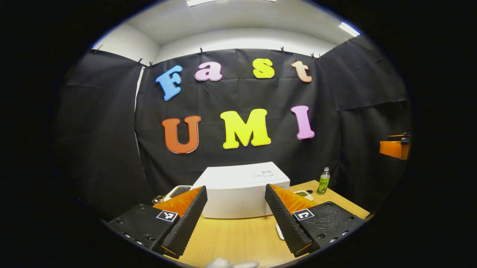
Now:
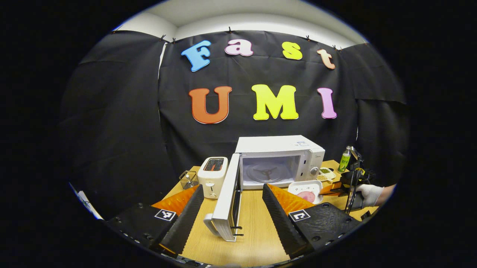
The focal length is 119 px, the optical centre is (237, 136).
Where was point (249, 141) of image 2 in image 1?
[213, 173]
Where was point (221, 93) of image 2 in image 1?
[190, 123]
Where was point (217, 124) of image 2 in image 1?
[188, 154]
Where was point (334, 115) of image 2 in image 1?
[311, 134]
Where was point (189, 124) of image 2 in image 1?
[164, 153]
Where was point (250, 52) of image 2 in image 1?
[219, 76]
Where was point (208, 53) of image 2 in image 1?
[179, 80]
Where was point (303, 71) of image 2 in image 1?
[275, 90]
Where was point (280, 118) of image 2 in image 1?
[251, 144]
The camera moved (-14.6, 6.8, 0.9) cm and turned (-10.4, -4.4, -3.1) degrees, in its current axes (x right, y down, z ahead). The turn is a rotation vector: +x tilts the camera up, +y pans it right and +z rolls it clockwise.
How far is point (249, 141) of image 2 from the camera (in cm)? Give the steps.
Match in image 1: (213, 173)
Lens distortion: too large to triangulate
Estimated depth ≈ 61.1 cm
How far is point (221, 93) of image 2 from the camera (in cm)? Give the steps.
Match in image 1: (190, 123)
Lens distortion: too large to triangulate
Estimated depth ≈ 76.6 cm
